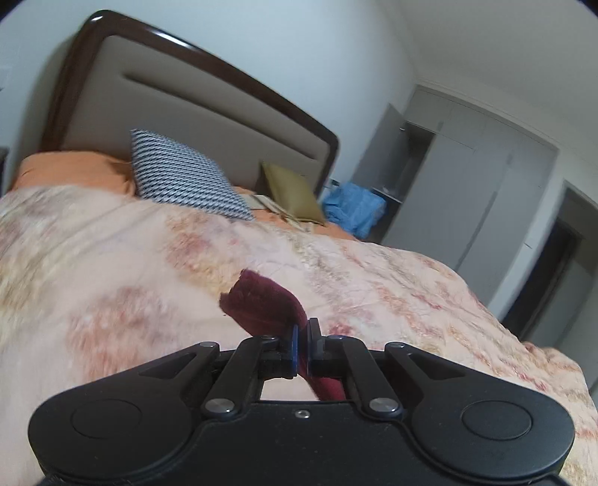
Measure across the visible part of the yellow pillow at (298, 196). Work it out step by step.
Actual size ≈ 46.6 cm
Edge pixels: (262, 167), (324, 218)
Size in the image = √((324 − 262)² + (218 − 167)²) = 80 px
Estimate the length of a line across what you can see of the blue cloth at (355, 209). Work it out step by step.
Actual size ≈ 51.1 cm
Edge pixels: (329, 193), (376, 222)
Size in the image = √((376 − 329)² + (222 − 193)²) = 55 px
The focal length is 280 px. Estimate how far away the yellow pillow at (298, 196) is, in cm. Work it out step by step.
Distance from the camera = focal length × actual size ÷ size in the image = 280 × 46.6 ÷ 80 = 163.1 cm
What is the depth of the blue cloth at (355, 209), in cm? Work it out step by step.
Distance from the camera = focal length × actual size ÷ size in the image = 280 × 51.1 ÷ 55 = 260.1 cm
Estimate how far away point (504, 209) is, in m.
2.163
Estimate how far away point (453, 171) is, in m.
2.440
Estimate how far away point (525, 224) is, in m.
2.046
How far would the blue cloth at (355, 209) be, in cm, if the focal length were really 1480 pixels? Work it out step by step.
Distance from the camera = focal length × actual size ÷ size in the image = 1480 × 51.1 ÷ 55 = 1375.1 cm
